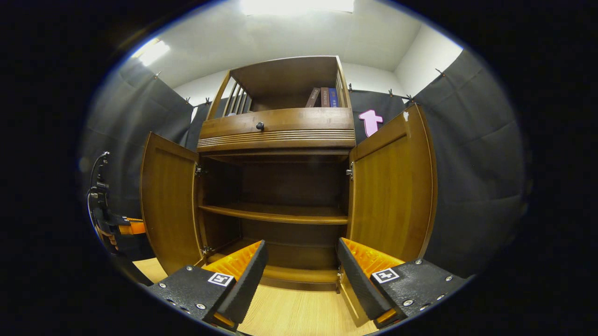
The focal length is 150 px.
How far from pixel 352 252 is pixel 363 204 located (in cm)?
24.9

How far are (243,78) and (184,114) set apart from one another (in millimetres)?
891

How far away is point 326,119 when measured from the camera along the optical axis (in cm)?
46.1

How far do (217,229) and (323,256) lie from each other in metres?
0.55

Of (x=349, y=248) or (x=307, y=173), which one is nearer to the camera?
(x=349, y=248)

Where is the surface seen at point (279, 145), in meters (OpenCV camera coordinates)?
(-0.065, -0.093, 0.463)

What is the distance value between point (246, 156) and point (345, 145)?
352mm

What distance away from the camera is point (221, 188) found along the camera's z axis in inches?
26.72

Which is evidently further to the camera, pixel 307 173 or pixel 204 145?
pixel 307 173

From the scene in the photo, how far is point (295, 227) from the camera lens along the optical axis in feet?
2.72

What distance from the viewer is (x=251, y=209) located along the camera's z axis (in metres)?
0.59

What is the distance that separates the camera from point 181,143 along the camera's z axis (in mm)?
1013

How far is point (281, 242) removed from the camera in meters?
0.83

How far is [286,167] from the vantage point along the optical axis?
2.866 feet

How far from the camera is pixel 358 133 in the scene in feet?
3.38

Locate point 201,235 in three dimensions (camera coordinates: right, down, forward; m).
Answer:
(-0.421, 0.312, 0.479)

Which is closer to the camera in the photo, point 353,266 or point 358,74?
point 353,266

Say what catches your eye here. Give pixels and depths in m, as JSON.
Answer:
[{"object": "wooden shoe cabinet", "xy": [280, 136], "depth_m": 0.467}, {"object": "round knob", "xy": [259, 125], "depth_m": 0.456}]
